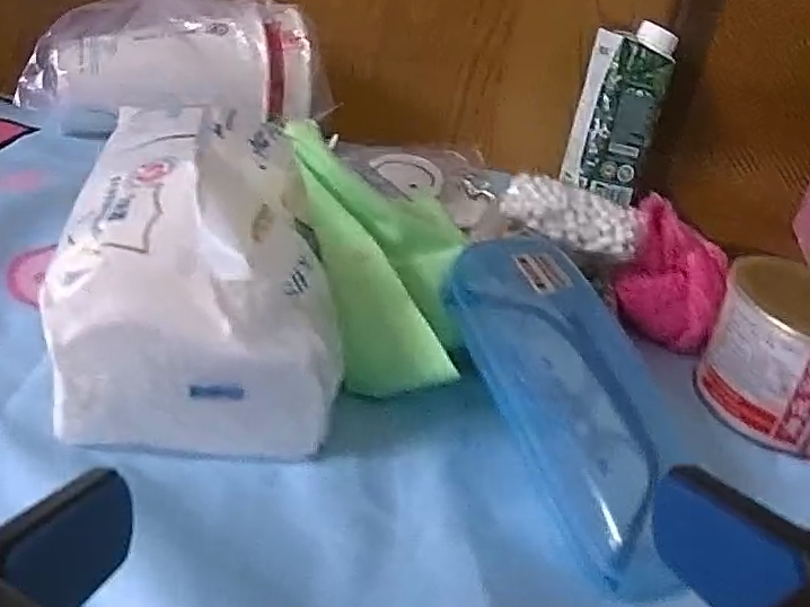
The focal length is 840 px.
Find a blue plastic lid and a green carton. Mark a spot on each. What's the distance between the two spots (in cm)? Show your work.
Blue plastic lid: at (565, 408), depth ≈ 27.0 cm
Green carton: at (622, 115), depth ≈ 54.6 cm
Offset across the image ≈ 17.9 cm
Depth offset = 54.6 − 27.0 = 27.6 cm
Total distance = √(offset across the image² + depth offset²) = √(17.9² + 27.6²) = 32.9 cm
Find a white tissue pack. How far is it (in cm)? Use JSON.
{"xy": [193, 318], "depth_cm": 23.5}
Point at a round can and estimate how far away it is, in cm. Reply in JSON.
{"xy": [797, 352], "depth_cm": 31.0}
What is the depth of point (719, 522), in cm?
11.8
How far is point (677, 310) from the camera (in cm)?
36.8
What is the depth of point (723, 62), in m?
0.58
